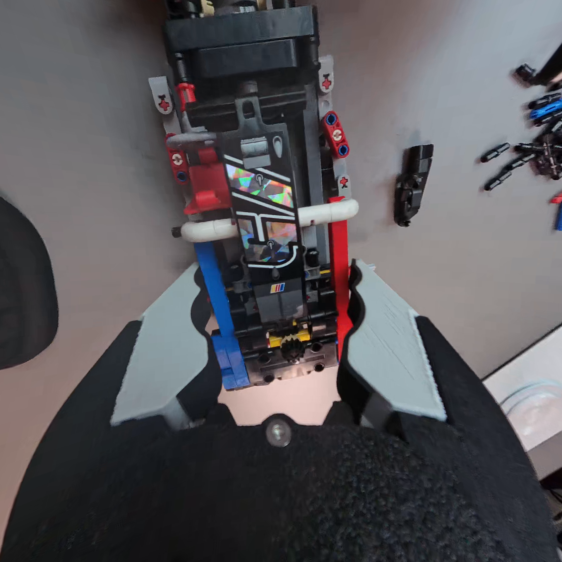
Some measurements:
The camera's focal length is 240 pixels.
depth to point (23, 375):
18 cm
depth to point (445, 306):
20 cm
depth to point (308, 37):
9 cm
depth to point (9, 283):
13 cm
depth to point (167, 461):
5 cm
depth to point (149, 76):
12 cm
